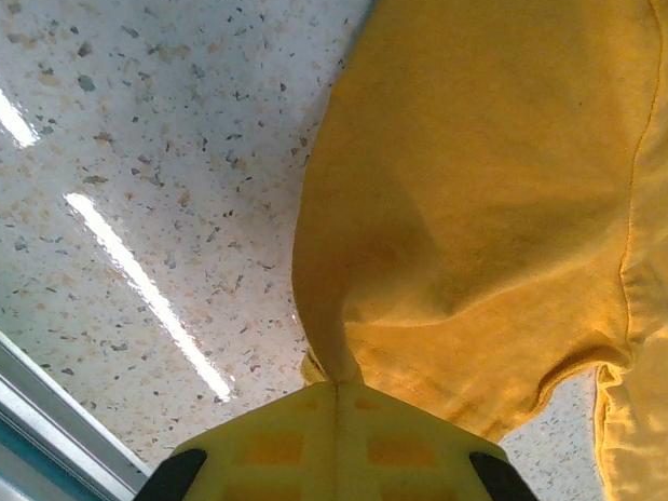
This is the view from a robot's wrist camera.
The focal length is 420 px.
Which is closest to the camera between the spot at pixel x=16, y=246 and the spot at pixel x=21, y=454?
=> The spot at pixel x=16, y=246
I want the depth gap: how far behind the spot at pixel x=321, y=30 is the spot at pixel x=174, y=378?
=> 3.2 centimetres
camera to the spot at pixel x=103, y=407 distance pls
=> 13.7 centimetres
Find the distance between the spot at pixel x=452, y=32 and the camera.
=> 11.6 centimetres
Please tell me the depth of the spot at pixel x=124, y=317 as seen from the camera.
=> 12.6 centimetres
